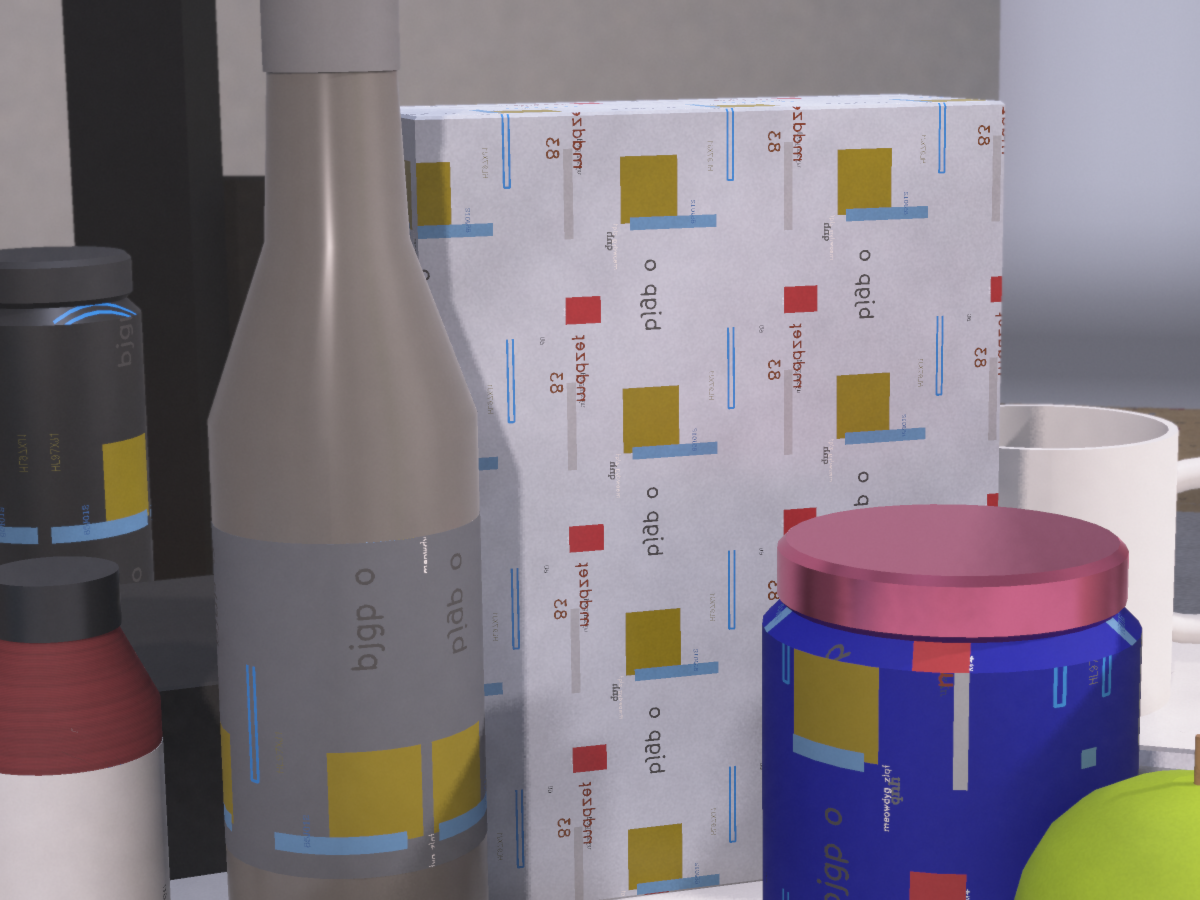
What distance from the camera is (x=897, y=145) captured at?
60.5 cm

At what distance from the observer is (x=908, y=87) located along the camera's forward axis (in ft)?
17.528

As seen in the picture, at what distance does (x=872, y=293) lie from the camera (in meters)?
0.610

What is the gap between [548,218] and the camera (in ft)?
1.906

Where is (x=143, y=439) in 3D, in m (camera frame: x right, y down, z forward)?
(-0.152, -0.004, 0.796)

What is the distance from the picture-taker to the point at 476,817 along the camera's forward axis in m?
0.541

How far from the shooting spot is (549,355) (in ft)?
1.926

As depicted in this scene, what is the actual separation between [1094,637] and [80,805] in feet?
0.748

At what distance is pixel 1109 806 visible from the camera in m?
0.486

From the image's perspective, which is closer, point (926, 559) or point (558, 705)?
point (926, 559)

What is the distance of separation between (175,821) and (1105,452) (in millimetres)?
309

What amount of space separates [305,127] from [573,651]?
16.1cm

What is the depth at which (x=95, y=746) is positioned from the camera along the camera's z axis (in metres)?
0.533

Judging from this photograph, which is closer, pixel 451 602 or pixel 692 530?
pixel 451 602

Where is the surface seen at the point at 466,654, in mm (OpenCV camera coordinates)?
(-30, 45, 531)

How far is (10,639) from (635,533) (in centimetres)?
15.7

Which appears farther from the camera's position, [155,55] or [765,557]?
[155,55]
